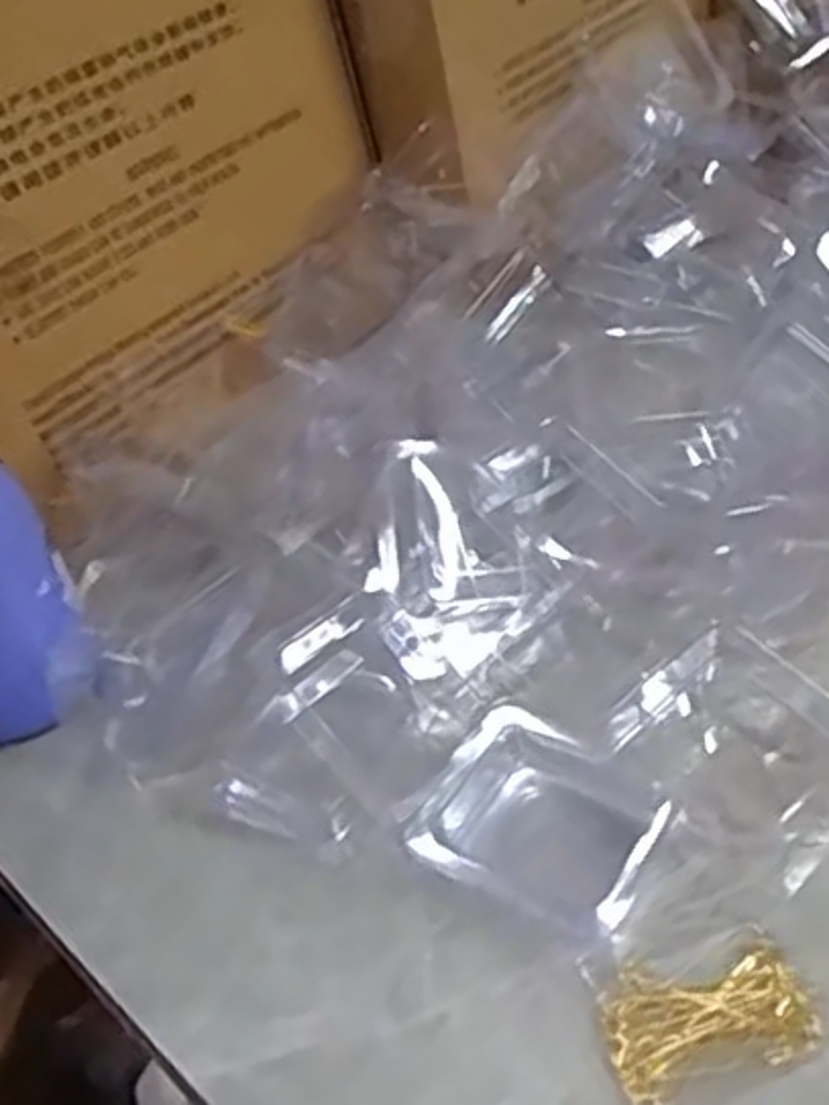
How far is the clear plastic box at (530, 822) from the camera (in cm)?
44.6
